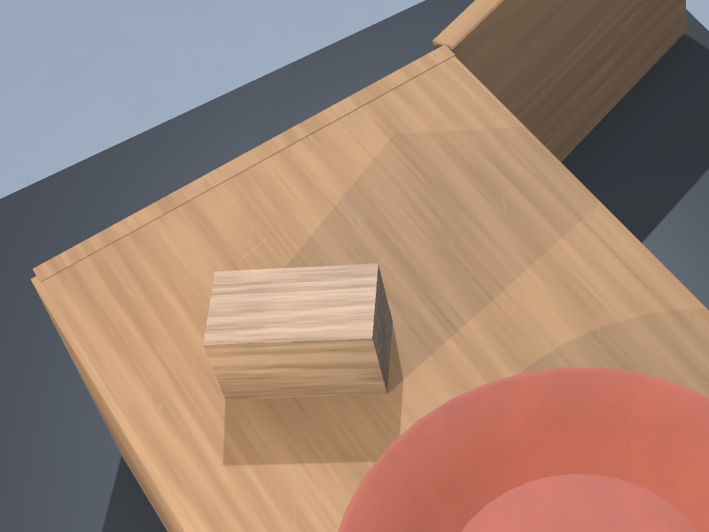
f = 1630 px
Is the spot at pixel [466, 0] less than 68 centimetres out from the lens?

No.

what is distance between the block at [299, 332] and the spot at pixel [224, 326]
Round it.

Looks like 4 centimetres.

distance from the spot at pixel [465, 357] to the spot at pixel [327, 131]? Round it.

~17 centimetres

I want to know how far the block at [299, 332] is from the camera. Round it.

The depth is 73 centimetres.

